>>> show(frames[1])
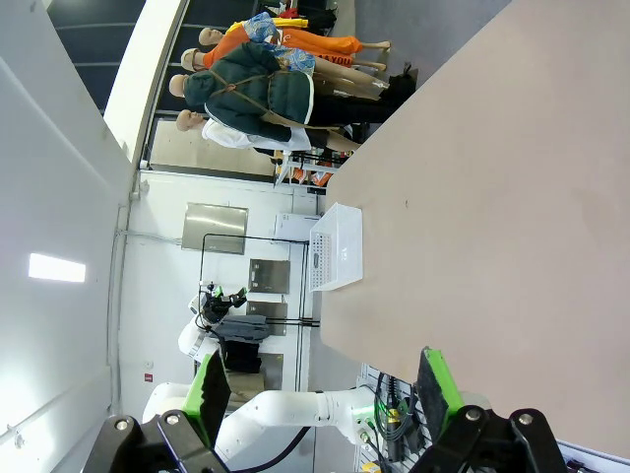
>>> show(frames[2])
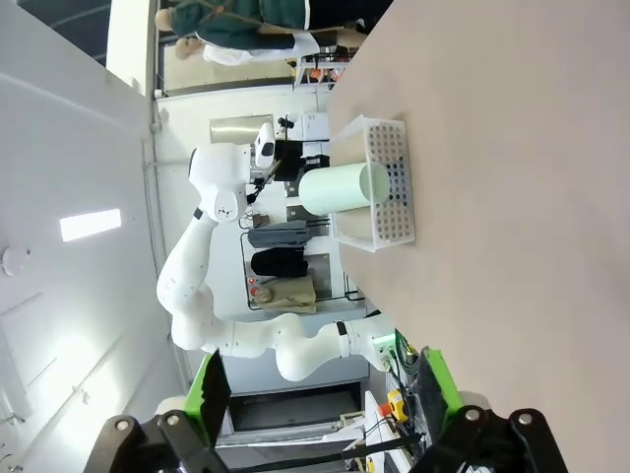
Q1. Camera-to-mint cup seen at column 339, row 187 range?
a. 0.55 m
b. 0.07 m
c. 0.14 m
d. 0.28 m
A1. a. 0.55 m

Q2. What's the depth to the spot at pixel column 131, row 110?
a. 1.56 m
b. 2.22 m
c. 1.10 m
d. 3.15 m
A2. d. 3.15 m

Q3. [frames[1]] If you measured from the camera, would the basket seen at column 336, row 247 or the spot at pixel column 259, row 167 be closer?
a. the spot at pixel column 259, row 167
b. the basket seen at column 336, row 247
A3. b. the basket seen at column 336, row 247

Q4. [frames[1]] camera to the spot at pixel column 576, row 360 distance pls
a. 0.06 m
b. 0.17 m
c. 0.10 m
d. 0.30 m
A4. d. 0.30 m

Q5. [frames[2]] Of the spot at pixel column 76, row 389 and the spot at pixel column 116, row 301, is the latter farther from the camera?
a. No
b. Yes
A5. b. Yes

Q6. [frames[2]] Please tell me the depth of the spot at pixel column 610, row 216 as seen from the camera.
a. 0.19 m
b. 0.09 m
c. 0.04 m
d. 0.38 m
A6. a. 0.19 m

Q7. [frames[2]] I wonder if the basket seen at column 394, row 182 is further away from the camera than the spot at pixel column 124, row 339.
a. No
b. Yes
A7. a. No

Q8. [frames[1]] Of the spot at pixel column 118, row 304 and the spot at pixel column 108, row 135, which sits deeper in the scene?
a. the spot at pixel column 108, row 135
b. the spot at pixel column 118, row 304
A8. b. the spot at pixel column 118, row 304

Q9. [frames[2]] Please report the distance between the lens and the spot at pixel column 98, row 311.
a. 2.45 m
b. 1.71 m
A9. a. 2.45 m

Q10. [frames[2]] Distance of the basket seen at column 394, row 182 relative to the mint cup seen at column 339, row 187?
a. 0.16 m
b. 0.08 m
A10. b. 0.08 m

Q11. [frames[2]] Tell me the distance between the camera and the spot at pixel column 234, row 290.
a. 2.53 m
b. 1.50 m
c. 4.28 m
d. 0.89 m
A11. c. 4.28 m

